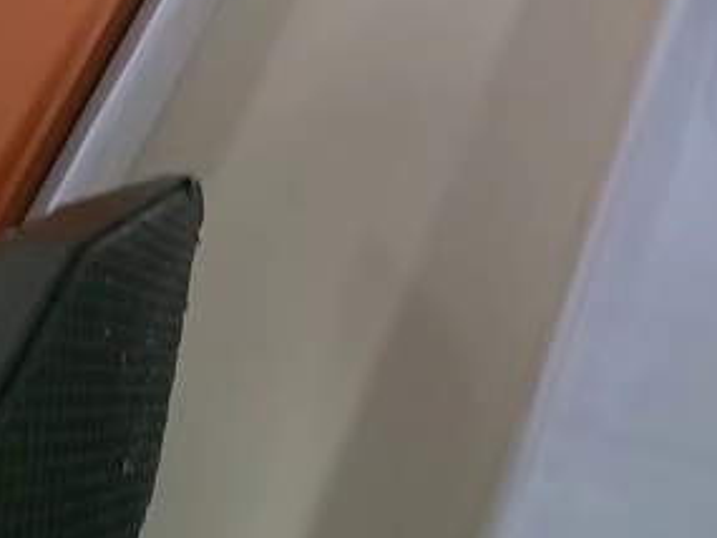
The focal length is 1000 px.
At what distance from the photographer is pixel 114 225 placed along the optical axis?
8.3cm

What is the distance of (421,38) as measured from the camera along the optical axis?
0.161m

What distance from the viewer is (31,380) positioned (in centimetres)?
6.7

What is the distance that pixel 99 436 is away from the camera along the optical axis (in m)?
0.077

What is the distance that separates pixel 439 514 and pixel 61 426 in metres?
0.080

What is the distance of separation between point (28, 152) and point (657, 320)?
0.092m

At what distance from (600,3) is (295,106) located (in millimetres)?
56

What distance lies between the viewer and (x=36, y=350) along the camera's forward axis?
0.068m

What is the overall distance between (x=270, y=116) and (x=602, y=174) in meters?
0.053

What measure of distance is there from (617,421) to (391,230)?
4.3cm

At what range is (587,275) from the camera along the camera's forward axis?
15.0 centimetres

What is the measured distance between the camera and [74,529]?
73mm

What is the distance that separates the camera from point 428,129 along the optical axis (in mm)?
156

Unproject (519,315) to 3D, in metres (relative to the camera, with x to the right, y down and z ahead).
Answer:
(0.024, 0.007, 0.148)

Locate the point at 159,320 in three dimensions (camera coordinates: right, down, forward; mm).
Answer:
(-17, 4, 92)

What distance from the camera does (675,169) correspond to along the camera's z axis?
0.156 m

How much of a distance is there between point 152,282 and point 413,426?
0.209 feet

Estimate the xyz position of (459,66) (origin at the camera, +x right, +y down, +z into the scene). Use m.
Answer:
(0.017, -0.033, 0.160)
